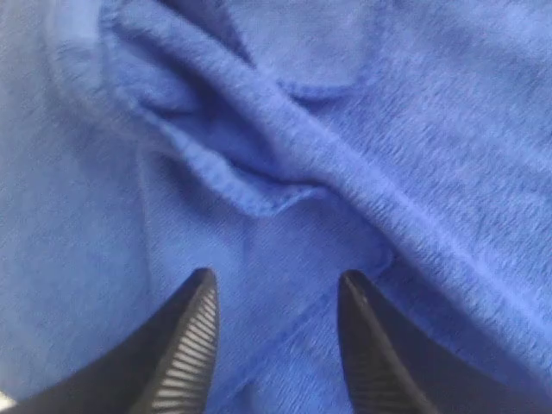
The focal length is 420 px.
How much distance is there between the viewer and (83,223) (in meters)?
0.173

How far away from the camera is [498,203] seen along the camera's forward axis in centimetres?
14.5

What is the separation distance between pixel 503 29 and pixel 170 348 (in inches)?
5.61

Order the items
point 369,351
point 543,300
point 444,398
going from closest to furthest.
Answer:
point 444,398
point 369,351
point 543,300

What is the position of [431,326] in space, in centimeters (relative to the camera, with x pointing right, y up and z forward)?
(5.3, -4.7, 14.6)

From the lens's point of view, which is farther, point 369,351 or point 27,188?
point 27,188

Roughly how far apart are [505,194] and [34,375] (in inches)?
7.56

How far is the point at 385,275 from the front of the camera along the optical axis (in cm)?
15.0

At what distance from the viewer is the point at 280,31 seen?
160 mm

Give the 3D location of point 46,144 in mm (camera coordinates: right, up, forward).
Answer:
(-94, 18, 176)

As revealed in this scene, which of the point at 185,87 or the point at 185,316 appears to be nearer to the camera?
the point at 185,316

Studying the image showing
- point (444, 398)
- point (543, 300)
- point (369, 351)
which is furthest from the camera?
point (543, 300)

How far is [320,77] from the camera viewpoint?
157 millimetres

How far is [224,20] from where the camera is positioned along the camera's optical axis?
163 mm

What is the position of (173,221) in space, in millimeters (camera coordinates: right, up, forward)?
(-39, -12, 164)

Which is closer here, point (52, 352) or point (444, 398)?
point (444, 398)

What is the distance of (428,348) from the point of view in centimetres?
7.9

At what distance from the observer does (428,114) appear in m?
0.150

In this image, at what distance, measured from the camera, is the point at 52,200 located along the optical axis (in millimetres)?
176

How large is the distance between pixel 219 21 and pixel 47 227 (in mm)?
108

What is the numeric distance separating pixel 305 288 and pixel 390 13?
103 mm

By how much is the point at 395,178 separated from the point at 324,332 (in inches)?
2.36
